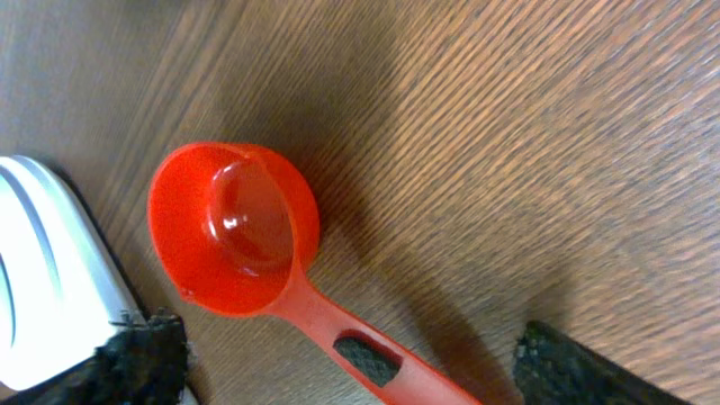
vertical distance from gripper axis to the orange scoop at (233, 219) (tool frame)?
up by 0.7 centimeters
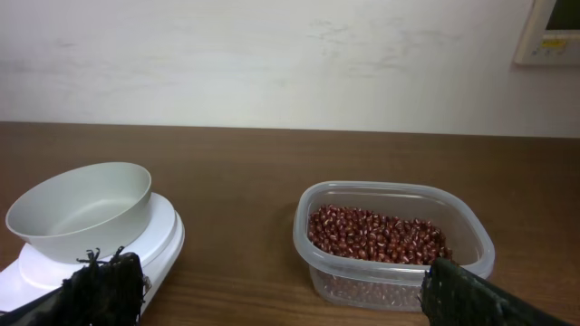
vertical distance from gripper axis to the scale at (34, 274) (tool frame)?
down by 13.0 centimeters
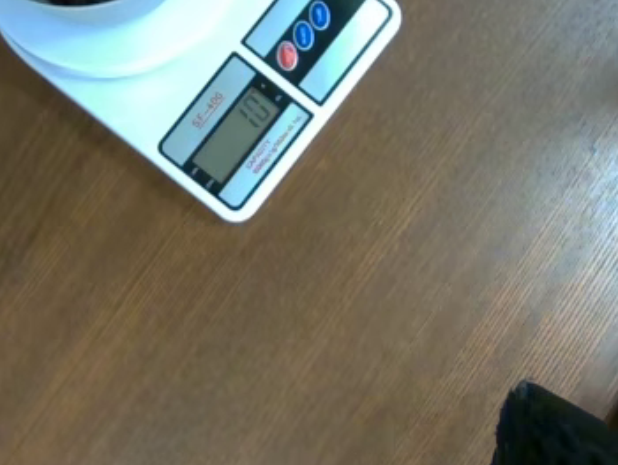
vertical distance from gripper axis to the scale at (218, 64) (tool frame)?
up by 0.4 centimeters
